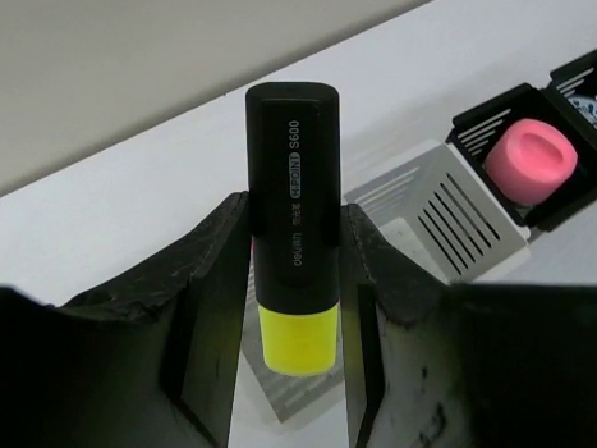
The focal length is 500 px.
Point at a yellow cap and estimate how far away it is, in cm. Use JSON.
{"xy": [298, 341], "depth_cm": 15.6}
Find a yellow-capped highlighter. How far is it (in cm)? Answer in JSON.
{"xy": [293, 117], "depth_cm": 13.2}
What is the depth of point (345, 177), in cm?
40.3
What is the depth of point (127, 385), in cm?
5.6
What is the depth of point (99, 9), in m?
0.300
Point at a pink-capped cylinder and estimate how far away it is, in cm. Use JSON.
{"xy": [532, 159], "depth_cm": 27.6}
